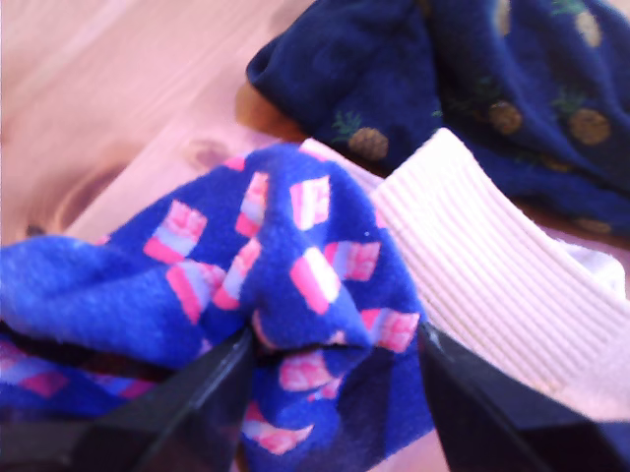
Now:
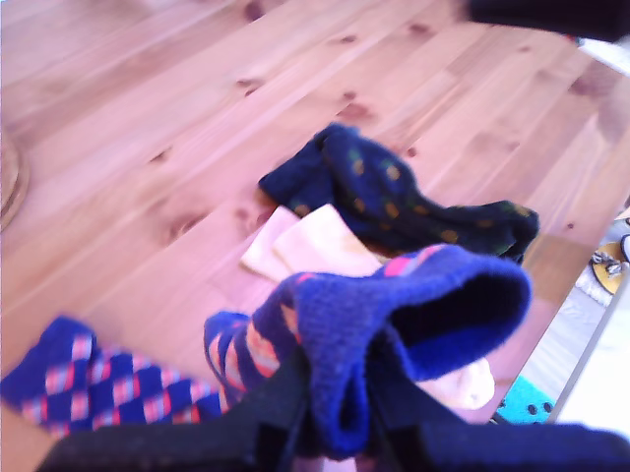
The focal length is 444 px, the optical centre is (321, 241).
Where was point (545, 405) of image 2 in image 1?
hidden
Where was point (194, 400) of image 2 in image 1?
out of view
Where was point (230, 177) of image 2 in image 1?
[169, 59]
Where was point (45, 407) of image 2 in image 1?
out of view
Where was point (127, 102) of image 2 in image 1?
out of view
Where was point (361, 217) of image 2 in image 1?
[505, 147]
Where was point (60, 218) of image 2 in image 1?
out of view
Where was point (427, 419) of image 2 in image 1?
on the gripper
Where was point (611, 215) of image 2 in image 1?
out of view
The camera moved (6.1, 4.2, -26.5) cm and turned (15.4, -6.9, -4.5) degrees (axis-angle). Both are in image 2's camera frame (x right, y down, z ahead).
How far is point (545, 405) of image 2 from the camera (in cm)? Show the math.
In image 1: hidden, so can't triangulate
Depth ≈ 110.8 cm
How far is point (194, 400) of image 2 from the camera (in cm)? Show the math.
In image 1: out of view, so can't triangulate
Depth ≈ 34.9 cm
